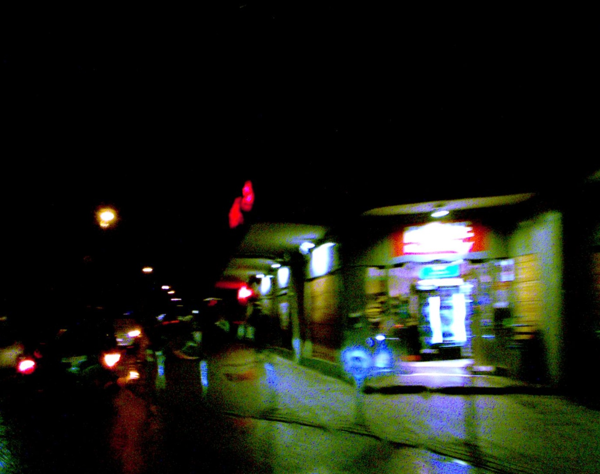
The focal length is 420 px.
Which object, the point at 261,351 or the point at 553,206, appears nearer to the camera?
the point at 553,206

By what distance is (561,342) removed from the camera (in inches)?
295

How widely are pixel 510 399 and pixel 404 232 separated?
376 cm

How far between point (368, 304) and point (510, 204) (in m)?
3.29

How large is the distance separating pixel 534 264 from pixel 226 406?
6235 millimetres

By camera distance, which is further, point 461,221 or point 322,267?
point 322,267

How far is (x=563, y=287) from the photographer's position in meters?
7.59

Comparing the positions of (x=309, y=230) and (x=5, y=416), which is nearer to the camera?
(x=5, y=416)

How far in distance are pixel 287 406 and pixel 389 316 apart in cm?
318

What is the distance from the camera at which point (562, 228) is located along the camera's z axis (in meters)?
7.79

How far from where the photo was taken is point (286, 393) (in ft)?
25.9

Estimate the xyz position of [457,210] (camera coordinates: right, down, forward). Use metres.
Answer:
(3.10, -0.47, 9.18)

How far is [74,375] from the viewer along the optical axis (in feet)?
23.3

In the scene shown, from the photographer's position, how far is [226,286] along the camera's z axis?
2545cm

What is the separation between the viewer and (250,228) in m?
9.95

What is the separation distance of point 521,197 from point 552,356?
2.89 metres

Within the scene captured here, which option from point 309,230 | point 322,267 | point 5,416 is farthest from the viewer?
point 322,267

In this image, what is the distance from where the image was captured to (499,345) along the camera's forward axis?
28.7ft

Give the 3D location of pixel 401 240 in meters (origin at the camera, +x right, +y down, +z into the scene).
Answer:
(2.07, 0.10, 9.31)

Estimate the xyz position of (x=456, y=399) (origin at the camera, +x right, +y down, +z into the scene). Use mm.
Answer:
(2596, 2681, 7079)

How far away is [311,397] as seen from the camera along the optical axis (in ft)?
24.7

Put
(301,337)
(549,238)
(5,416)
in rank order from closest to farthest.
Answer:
(5,416) < (549,238) < (301,337)

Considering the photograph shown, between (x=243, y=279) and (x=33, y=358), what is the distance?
14426 millimetres
